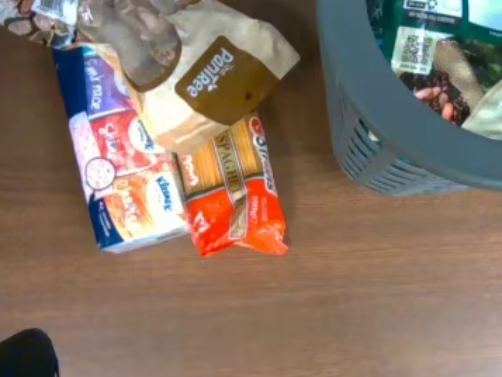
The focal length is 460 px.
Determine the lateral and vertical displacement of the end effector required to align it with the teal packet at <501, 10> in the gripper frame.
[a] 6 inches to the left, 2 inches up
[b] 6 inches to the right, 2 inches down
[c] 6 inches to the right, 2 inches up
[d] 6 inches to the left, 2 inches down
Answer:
c
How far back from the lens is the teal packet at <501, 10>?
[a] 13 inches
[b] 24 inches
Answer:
a
